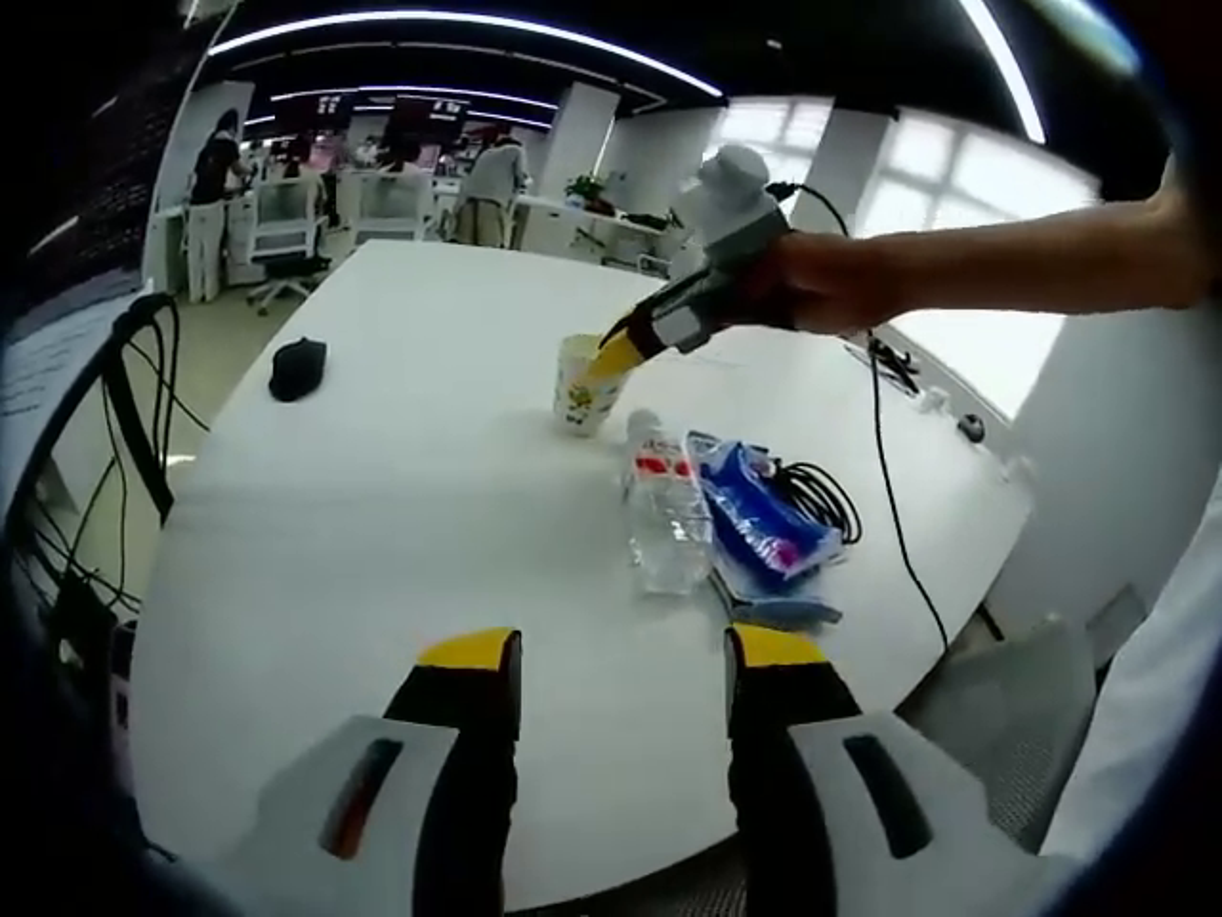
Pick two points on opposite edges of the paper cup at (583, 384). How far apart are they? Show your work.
True span: about 6.0 cm
Endpoints: (556, 382), (622, 389)
Apparent span = sqrt((622 - 556)^2 + (389 - 382)^2) = 66 px
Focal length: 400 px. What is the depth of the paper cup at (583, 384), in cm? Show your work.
Depth = focal length * true span / apparent span = 400 * 6.0 / 66 = 36.4 cm
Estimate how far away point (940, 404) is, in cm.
136.8
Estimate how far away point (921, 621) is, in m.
0.311
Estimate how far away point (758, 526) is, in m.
0.317
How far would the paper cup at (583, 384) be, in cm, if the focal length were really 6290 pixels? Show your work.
Depth = focal length * true span / apparent span = 6290 * 6.0 / 66 = 571.8 cm
